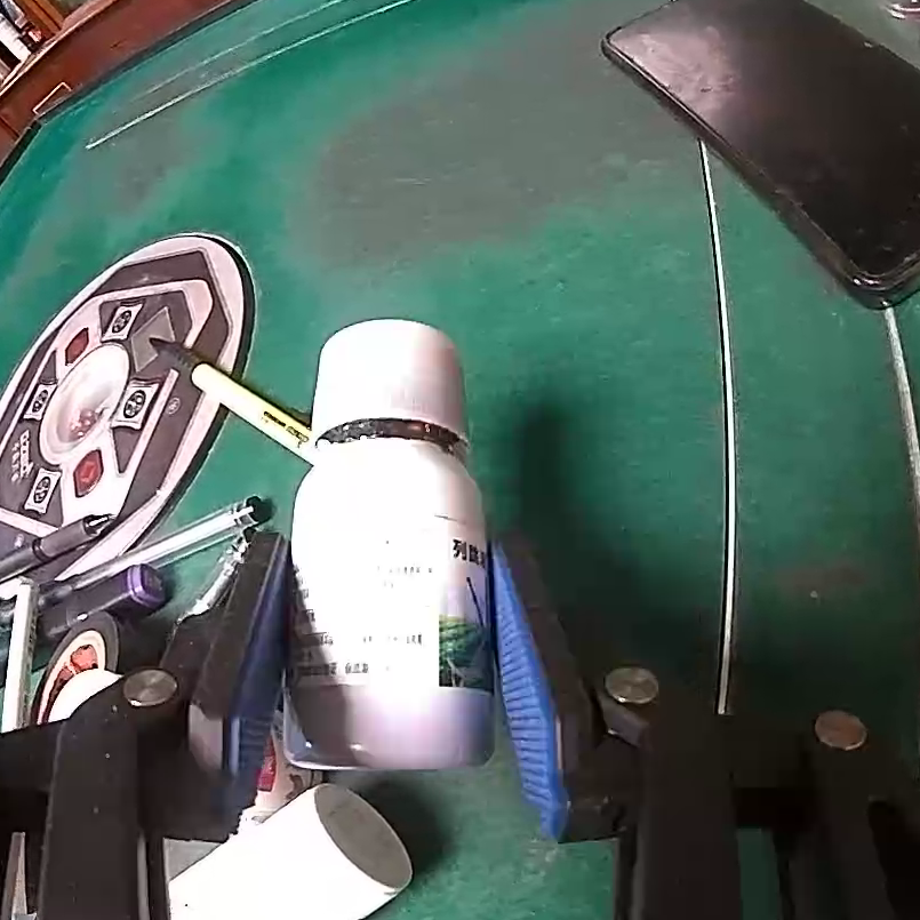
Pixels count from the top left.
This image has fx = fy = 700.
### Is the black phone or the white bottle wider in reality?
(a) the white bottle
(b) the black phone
b

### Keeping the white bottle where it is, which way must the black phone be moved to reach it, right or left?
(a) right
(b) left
b

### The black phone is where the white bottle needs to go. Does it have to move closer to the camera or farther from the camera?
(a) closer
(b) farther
b

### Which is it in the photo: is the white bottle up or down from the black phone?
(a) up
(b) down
b

